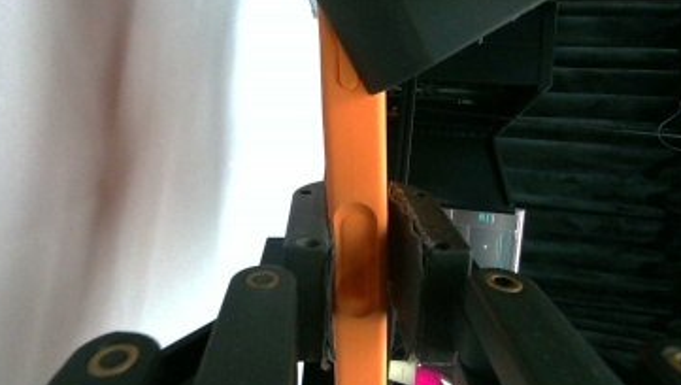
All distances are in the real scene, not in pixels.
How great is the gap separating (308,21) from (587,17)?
1735mm

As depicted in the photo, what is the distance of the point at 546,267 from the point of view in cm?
165.3

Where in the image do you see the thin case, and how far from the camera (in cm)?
(353, 129), 7.9 cm

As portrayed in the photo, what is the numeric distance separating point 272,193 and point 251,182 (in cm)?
4.0

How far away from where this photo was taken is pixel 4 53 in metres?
0.09

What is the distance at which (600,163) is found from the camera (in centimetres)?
163.0

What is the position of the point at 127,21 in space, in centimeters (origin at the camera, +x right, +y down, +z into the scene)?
(-6.7, -5.4, 12.4)

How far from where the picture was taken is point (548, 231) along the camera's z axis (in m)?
1.65

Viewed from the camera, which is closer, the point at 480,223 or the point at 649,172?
the point at 480,223

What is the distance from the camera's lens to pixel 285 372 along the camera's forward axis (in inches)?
1.91

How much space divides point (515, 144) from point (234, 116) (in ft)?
5.43

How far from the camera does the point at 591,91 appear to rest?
1.63 m

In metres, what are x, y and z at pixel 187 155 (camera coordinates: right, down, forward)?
(-0.064, -0.015, 0.168)

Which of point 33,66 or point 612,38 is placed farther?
point 612,38

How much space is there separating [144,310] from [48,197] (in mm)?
63

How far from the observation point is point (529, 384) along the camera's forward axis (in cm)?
4.9

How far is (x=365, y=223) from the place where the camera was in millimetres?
84

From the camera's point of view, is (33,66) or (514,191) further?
(514,191)
